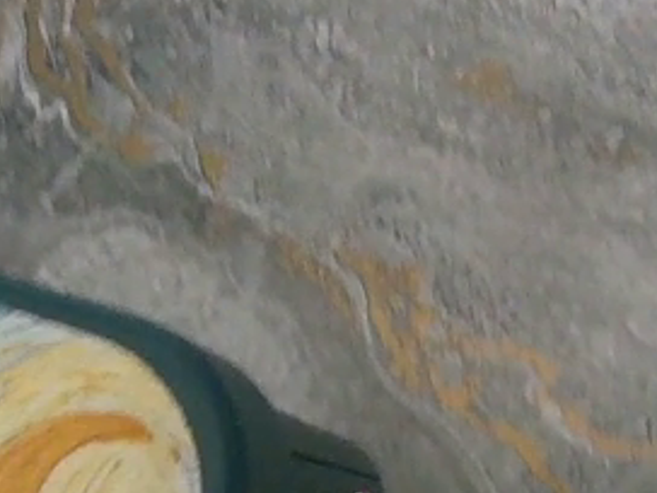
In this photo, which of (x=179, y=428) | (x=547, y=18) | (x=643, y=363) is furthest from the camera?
(x=547, y=18)

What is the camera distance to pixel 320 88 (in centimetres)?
16.6

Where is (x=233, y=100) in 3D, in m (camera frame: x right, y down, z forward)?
(-0.016, -0.025, 0.170)

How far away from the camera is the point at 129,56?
177 millimetres

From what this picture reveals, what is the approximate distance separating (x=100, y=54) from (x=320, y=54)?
4.1 cm

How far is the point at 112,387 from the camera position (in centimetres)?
8.8

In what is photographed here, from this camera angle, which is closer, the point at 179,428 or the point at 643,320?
the point at 179,428

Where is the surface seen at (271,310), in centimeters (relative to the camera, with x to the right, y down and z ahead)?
(-0.9, 1.1, 15.7)

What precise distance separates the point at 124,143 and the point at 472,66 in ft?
0.203

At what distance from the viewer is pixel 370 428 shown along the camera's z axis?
0.483 feet

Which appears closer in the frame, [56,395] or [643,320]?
[56,395]

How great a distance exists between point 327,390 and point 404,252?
2.6 cm

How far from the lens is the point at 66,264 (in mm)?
168

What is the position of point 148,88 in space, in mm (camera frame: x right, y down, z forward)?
(-31, -28, 174)

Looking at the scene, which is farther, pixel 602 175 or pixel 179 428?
pixel 602 175

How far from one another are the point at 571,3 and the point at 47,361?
0.109 metres

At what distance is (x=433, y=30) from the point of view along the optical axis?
16.4 centimetres

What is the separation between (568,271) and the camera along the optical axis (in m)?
0.147

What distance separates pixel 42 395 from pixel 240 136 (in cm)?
8.5

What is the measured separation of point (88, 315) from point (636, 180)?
0.093 metres

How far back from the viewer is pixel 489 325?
0.484 feet

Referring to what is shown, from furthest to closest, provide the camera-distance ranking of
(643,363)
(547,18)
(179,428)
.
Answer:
1. (547,18)
2. (643,363)
3. (179,428)

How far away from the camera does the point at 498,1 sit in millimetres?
163
